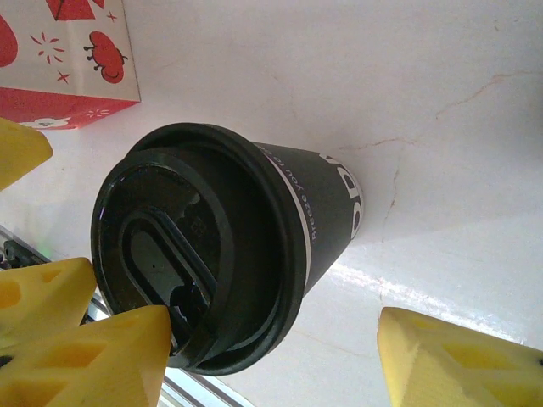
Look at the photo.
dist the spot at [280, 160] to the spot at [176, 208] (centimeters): 3.9
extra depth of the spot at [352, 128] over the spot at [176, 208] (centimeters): 9.1
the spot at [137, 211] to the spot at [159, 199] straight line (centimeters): 1.2
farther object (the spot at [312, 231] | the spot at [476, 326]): spot at [476, 326]
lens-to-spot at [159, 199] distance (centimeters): 10.4
